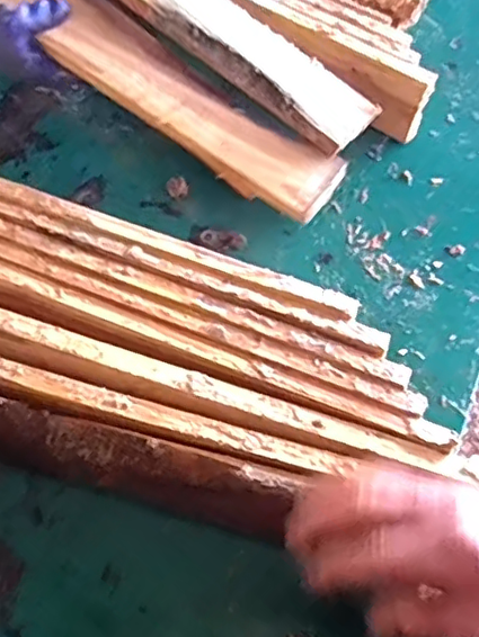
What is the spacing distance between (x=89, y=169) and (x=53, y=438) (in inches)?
13.65

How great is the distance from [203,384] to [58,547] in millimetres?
176

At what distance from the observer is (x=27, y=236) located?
573 mm

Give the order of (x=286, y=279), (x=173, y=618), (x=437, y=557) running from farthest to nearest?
(x=286, y=279)
(x=173, y=618)
(x=437, y=557)

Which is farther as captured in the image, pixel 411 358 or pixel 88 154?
pixel 88 154

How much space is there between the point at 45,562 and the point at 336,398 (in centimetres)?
26.0

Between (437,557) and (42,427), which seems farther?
(42,427)

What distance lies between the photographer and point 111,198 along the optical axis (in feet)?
2.300

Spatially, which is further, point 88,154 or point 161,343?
point 88,154

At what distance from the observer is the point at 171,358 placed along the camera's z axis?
512mm

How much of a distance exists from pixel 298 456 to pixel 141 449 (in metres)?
0.115

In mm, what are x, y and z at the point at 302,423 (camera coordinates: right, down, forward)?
(46, 78, 478)

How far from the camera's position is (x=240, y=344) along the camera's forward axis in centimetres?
51.7

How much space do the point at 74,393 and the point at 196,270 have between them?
0.147 meters

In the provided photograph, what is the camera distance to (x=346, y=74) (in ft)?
2.451

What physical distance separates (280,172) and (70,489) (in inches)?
14.31

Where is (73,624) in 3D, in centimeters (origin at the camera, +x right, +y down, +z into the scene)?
(-12.4, 23.0, 46.8)

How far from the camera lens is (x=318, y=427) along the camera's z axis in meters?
0.477

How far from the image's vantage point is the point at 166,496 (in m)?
0.495

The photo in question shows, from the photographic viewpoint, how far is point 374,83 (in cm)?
73.5

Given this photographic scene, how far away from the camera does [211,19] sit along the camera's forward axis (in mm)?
708

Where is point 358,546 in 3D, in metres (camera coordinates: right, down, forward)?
(0.063, 0.121, 0.339)

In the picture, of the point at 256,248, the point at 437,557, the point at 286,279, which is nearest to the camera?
the point at 437,557
